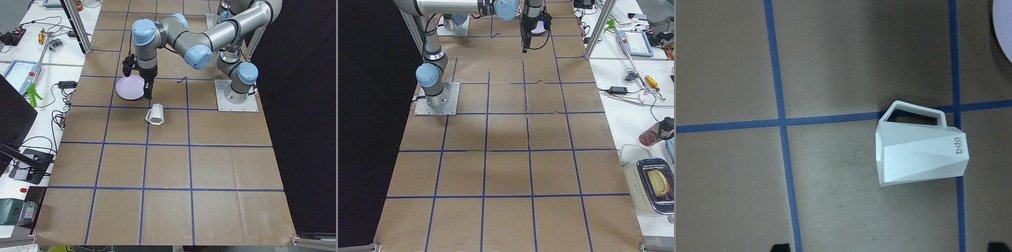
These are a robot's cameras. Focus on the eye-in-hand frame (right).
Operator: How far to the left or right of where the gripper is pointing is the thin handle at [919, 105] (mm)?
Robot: My estimate is 58 millimeters right.
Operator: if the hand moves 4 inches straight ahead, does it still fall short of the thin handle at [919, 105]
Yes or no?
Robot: yes
